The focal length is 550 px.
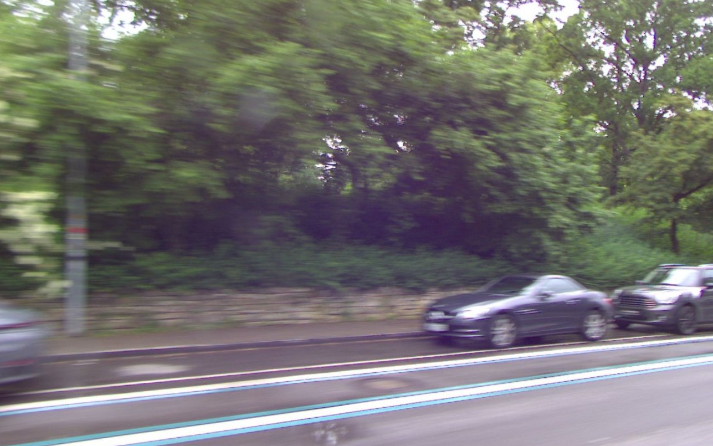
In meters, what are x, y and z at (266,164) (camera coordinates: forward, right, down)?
(12.88, -2.10, -1.31)

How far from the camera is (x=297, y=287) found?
12.2m

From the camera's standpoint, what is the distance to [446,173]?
1535 cm

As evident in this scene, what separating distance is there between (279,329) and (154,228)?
4.80 m

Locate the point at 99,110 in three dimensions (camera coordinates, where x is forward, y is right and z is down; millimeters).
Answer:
(8868, -4110, -1724)

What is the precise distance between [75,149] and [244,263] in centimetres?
391

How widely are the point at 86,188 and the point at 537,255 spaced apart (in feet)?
44.2

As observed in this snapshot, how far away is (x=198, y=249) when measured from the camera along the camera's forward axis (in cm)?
1234

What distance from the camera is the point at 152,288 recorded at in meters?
10.7

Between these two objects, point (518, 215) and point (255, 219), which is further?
point (518, 215)

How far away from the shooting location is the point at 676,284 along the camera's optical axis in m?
12.2

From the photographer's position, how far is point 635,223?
2356 cm

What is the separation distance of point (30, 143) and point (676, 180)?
2253 cm

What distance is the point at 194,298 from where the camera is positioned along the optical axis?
11.1m

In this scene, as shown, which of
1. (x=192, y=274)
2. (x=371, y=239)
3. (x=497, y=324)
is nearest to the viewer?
(x=497, y=324)

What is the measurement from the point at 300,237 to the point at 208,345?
4994 millimetres

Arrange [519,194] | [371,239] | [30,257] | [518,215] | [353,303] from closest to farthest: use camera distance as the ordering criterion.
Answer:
[30,257] → [353,303] → [371,239] → [519,194] → [518,215]

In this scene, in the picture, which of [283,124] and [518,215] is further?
[518,215]

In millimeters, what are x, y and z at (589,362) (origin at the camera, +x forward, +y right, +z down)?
(7652, 3320, 1914)

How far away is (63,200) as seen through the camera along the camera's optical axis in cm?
945

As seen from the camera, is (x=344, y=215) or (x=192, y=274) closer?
(x=192, y=274)

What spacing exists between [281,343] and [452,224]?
816 centimetres

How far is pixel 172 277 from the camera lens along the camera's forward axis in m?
10.9
